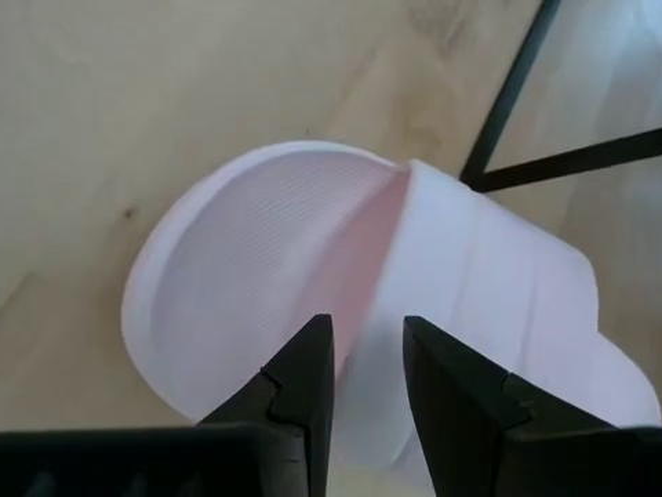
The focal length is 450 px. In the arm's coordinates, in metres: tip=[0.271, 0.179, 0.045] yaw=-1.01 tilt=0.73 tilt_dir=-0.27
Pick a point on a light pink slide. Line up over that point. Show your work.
Light pink slide: at (316, 229)
Going straight down, the gripper lands at: (284, 324)
Offset right in the image: about 0.001 m
Offset up in the image: about 0.029 m
Image right, in the arm's axes = (cos(yaw), sin(yaw)) = (cos(-1.01), sin(-1.01)) = (0.532, -0.847)
Image up, in the arm's axes = (-sin(yaw), cos(yaw)) = (0.847, 0.532)
Move = offset right * image right + offset up * image up = 0.001 * (0.532, -0.847) + 0.029 * (0.847, 0.532) = (0.025, 0.015) m
Goal = tip + move = (0.271, 0.179) + (0.025, 0.015) = (0.296, 0.194) m
Distance to move = sqrt(0.025^2 + 0.015^2) = 0.029 m
Already lined up (within 0.02 m)? 0.029 >= 0.02, so no
